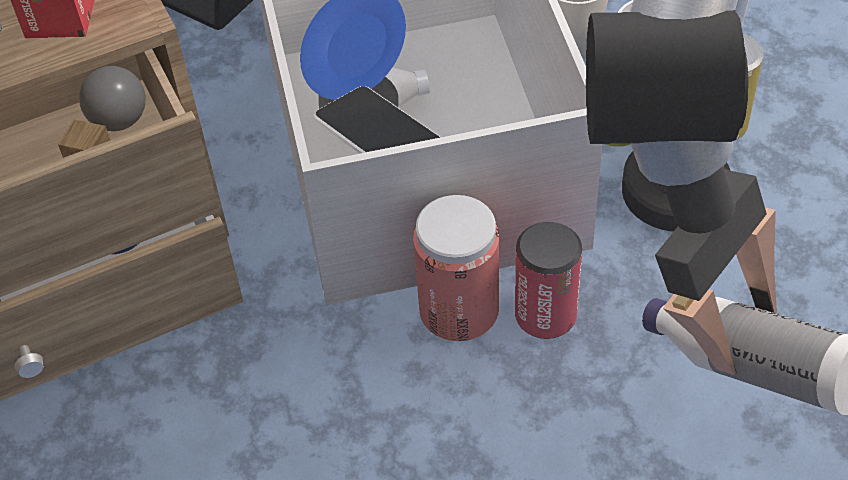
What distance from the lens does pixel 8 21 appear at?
127.6 centimetres

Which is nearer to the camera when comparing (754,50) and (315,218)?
(315,218)

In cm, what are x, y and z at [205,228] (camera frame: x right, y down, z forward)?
(-21.7, -1.1, 132.4)

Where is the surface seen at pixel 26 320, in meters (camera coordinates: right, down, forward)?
(-0.387, 0.078, 1.298)

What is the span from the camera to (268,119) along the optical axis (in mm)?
1618

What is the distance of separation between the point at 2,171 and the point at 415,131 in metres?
0.431

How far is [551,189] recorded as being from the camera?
4.517ft

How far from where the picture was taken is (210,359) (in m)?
1.407

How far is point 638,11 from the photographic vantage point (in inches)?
36.41

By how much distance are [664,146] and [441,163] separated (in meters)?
0.405

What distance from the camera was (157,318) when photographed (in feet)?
4.549

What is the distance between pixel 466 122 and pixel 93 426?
0.561m

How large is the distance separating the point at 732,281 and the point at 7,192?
753 millimetres

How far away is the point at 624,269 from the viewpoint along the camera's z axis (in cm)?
145.6

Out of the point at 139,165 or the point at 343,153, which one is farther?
the point at 343,153

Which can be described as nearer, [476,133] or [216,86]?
[476,133]

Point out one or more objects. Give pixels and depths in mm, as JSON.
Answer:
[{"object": "bottle", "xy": [769, 352], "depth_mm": 1051}, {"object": "phone", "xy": [370, 122], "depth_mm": 1461}]

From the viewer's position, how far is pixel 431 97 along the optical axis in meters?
1.624
